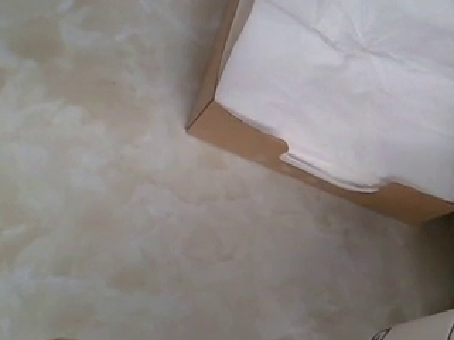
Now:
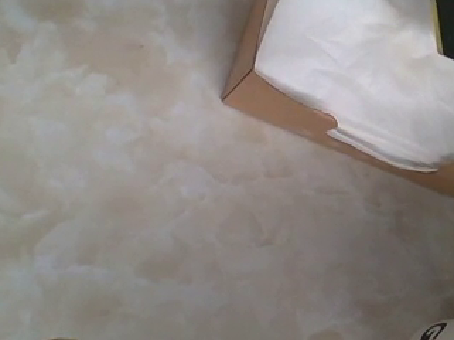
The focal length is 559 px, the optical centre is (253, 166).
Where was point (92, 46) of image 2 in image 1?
[70, 81]
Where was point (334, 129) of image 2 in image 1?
[286, 153]
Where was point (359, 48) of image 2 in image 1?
[307, 85]
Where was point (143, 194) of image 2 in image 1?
[115, 213]
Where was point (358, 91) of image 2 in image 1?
[306, 121]
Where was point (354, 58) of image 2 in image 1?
[302, 93]
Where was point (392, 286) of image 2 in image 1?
[343, 298]
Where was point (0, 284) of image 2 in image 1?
out of view
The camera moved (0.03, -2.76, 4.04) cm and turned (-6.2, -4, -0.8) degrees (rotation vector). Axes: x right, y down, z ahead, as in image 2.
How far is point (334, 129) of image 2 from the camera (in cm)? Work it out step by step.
In image 1: (286, 153)
Lens distortion: small
Without the rotation = (286, 153) rotated by (6.2, 4, 0.8) degrees = (326, 93)
Shift in y = 93 - 129 = -36 px
Pixels from centre = 93 - 166 = -73 px
Depth = (focal length * move down - pixels from centre * move ahead) / shift = (559 * (-2.76) - (-73) * 4.04) / (-36) = (-1542.84 - (-294.92)) / (-36) = -1247.92 / (-36) = 34.7 cm
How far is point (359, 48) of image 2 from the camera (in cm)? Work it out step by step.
In image 1: (307, 85)
Lens distortion: small
Without the rotation = (307, 85) rotated by (6.2, 4, 0.8) degrees = (350, 22)
Shift in y = 22 - 48 = -26 px
Pixels from centre = 22 - 166 = -144 px
Depth = (focal length * move down - pixels from centre * move ahead) / shift = (559 * (-2.76) - (-144) * 4.04) / (-26) = (-1542.84 - (-581.76)) / (-26) = -961.08 / (-26) = 37.0 cm
